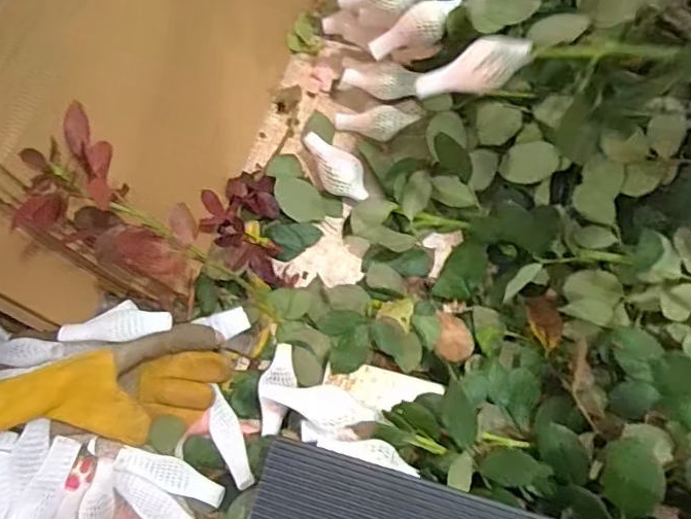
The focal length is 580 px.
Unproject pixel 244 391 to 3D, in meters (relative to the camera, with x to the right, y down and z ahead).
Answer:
(-0.086, 0.112, 0.483)

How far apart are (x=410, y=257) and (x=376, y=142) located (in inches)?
5.16

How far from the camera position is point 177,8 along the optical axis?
483mm

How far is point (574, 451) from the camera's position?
1.381 ft

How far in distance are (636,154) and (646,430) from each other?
23.2 cm

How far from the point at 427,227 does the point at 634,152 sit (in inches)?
7.14

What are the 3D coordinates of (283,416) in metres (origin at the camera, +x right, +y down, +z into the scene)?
(-0.052, 0.129, 0.475)

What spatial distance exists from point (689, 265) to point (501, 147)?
180mm

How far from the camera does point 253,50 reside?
57.3 centimetres

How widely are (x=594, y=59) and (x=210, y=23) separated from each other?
31.7 cm

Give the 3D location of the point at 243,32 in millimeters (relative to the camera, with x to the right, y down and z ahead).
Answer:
(-100, -220, 555)

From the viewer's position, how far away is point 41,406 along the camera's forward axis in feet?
1.41

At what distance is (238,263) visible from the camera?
0.52 m

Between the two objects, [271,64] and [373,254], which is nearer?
[373,254]

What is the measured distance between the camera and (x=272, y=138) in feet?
1.95

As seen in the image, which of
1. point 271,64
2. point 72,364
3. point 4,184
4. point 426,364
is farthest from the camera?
point 271,64

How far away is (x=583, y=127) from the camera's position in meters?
0.53

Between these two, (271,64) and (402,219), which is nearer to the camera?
(402,219)

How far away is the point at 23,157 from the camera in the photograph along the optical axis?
361 millimetres

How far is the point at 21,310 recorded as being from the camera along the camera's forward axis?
0.48 metres

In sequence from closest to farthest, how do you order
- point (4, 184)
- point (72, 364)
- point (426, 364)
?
point (4, 184), point (72, 364), point (426, 364)

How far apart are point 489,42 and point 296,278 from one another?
25.2 cm

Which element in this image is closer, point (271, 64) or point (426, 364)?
point (426, 364)
